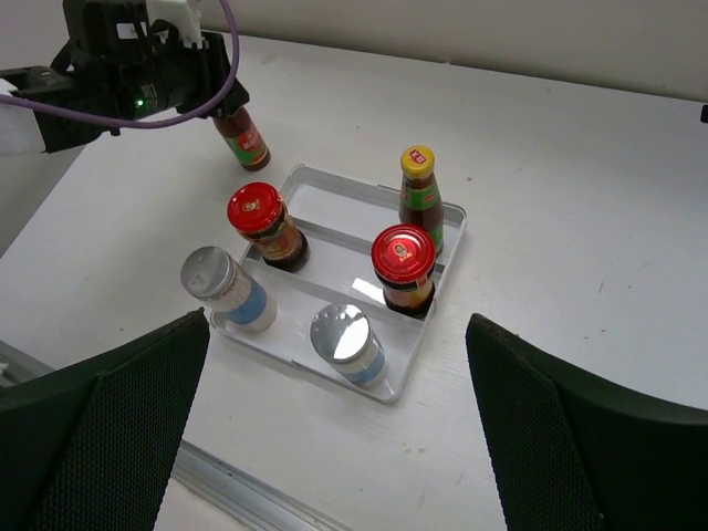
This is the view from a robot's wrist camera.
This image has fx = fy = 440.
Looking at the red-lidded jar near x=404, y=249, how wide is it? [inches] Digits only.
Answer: 2.3
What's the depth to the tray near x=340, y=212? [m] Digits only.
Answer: 0.639
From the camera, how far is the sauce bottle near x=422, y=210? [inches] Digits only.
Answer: 18.8
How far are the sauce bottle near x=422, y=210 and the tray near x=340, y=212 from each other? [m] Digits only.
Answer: 0.190
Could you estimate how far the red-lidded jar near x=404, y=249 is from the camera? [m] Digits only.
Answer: 0.447
